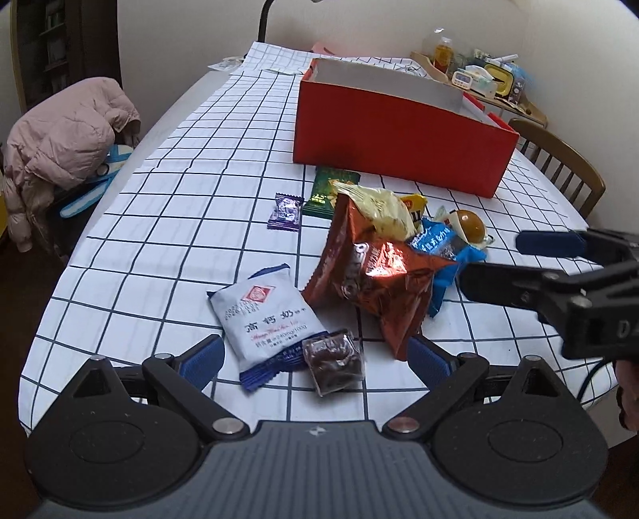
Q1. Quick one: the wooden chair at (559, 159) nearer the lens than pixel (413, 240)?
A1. No

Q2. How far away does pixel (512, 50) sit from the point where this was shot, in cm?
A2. 93

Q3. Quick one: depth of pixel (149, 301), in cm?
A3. 20

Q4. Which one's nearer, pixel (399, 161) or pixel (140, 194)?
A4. pixel (140, 194)

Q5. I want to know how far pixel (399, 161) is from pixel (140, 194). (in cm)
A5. 30

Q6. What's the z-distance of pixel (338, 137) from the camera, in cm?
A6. 32

